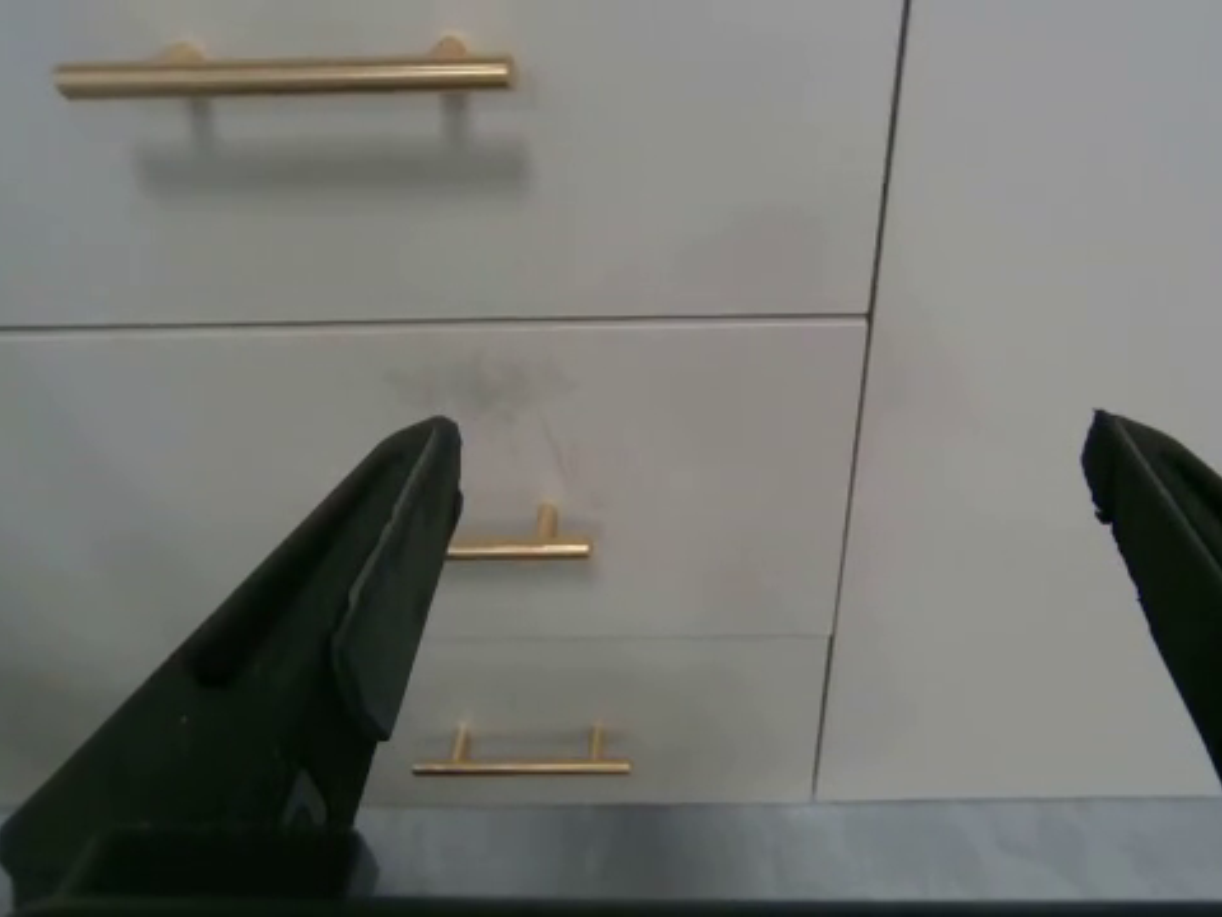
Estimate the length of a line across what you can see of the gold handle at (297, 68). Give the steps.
True size ≈ 13.8 cm
Edge pixels: (54, 73), (512, 65)
Size in the image = √((512 - 54)² + (73 - 65)²) = 458 px
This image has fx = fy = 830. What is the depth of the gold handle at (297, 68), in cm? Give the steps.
Depth = focal length × true size / size in the image = 830 × 13.8 / 458 = 25.0 cm
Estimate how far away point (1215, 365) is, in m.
0.359
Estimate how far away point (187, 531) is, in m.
0.427
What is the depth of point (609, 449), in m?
0.391
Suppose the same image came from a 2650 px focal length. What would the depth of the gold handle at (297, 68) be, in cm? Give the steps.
Depth = focal length × true size / size in the image = 2650 × 13.8 / 458 = 79.8 cm
